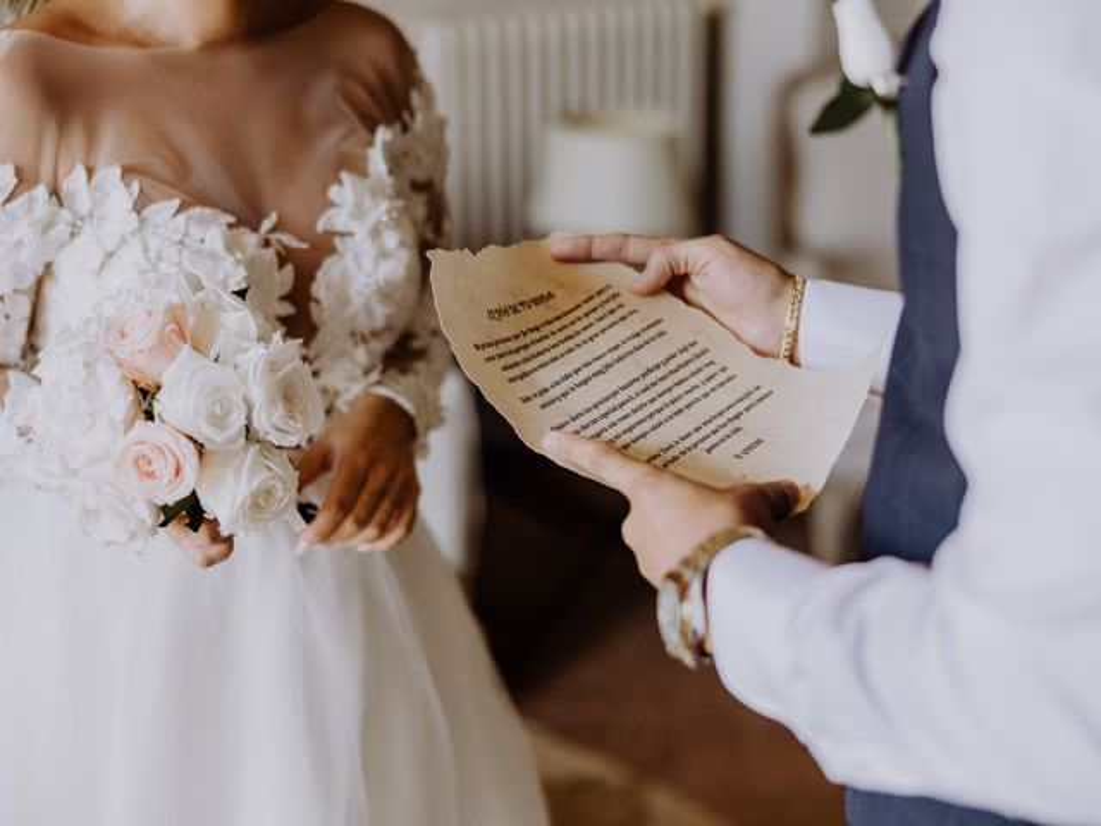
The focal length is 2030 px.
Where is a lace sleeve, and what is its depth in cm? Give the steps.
Position in the image: (394, 267)
Edges: (418, 81), (418, 446)
Size in pixels = 446 - 81 = 365 px
Real size ≈ 28.8 cm
Distance from the camera = focal length · real size / size in pixels = 2030 · 28.8 / 365 = 160.2 cm
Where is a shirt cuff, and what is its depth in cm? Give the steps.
Position in the image: (756, 620)
Edges: (754, 708), (759, 539)
Size in pixels = √((759 - 754)² + (708 - 539)²) = 169 px
Real size ≈ 9.5 cm
Distance from the camera = focal length · real size / size in pixels = 2030 · 9.5 / 169 = 114.1 cm
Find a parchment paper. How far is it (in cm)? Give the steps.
Position in the image: (637, 372)
Edges: (434, 289), (840, 448)
Size in pixels = √((840 - 434)² + (448 - 289)²) = 436 px
Real size ≈ 27.8 cm
Distance from the camera = focal length · real size / size in pixels = 2030 · 27.8 / 436 = 129.4 cm
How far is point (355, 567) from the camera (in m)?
1.584
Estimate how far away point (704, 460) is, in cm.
124.2
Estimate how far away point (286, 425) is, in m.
1.285
